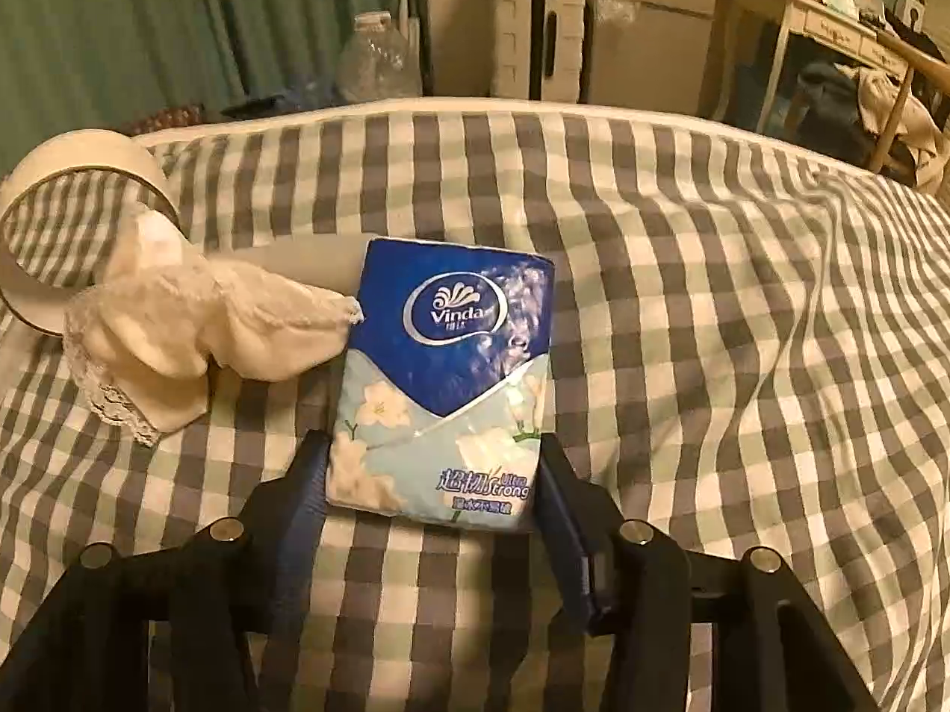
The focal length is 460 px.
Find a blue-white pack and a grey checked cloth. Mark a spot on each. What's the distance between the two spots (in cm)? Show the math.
Blue-white pack: at (438, 428), depth ≈ 10.2 cm
Grey checked cloth: at (786, 357), depth ≈ 11.6 cm
Gap in the image plane ≈ 11.4 cm
Depth gap = 11.6 - 10.2 = 1.4 cm
Distance = √(gap in the image plane² + depth gap²) = √(11.4² + 1.4²) = 11.5 cm
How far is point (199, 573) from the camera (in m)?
0.061
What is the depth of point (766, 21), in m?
0.926
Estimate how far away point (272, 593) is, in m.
0.063
